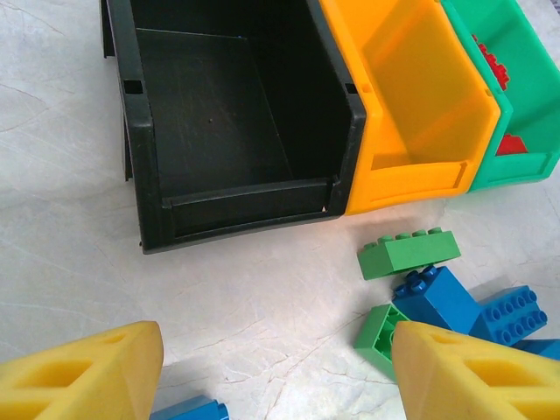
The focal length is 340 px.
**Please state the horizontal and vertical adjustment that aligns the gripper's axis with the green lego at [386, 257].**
3 in to the right, 2 in down

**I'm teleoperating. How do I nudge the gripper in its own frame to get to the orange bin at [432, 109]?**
5 in to the right, 1 in up, 8 in forward

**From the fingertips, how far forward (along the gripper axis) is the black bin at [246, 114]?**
Approximately 7 in

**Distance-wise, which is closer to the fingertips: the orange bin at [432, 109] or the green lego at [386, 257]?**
The green lego

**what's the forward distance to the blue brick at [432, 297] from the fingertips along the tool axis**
Approximately 4 in

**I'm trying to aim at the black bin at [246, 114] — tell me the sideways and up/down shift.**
1 in to the left, 1 in up

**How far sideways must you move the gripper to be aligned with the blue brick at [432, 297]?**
4 in to the right

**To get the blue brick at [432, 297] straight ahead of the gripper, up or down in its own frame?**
Down

